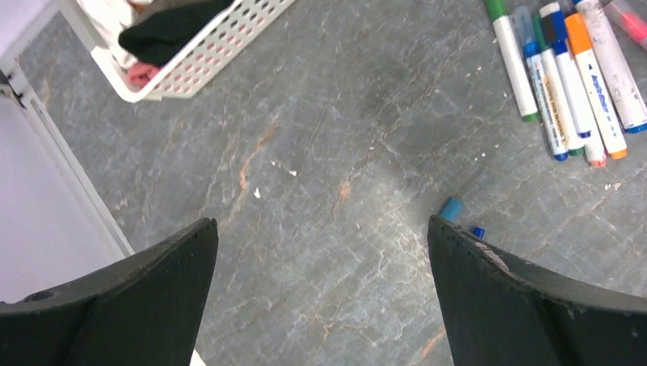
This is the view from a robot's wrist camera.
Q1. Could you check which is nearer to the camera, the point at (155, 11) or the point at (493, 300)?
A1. the point at (493, 300)

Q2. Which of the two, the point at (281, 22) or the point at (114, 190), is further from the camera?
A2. the point at (114, 190)

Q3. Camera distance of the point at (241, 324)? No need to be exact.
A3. about 0.42 m

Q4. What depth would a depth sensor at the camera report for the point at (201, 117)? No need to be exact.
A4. about 0.40 m

